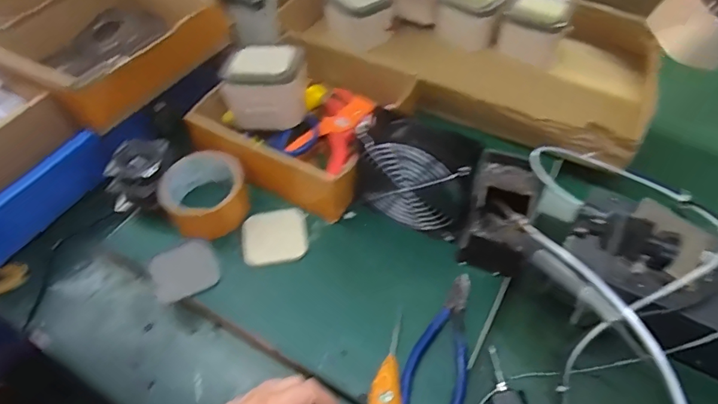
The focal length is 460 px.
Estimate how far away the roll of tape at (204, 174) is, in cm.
51.7
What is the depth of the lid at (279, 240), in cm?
51.1
